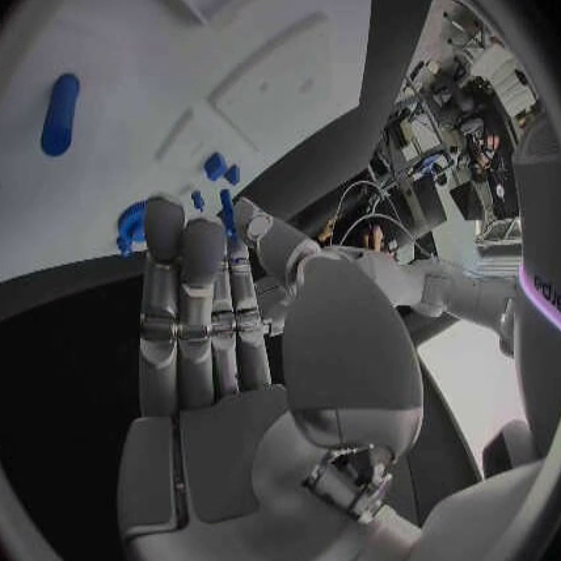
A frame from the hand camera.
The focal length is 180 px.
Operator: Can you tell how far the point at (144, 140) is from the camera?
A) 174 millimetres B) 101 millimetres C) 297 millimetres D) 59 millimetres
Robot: B
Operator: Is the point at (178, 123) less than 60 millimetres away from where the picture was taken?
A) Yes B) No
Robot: B
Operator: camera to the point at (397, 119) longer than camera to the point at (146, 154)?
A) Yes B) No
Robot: A
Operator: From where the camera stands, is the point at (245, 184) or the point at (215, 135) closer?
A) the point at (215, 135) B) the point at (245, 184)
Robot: A
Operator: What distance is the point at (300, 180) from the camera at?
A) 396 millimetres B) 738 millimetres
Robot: A
